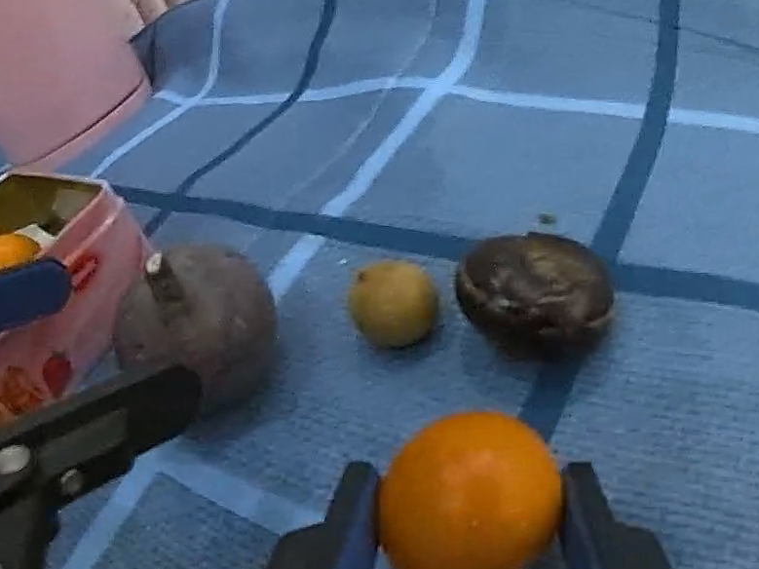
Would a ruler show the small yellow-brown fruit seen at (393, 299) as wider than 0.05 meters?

no

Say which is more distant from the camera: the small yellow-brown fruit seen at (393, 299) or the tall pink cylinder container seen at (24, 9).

tall pink cylinder container

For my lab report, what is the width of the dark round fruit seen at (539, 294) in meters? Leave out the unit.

0.039

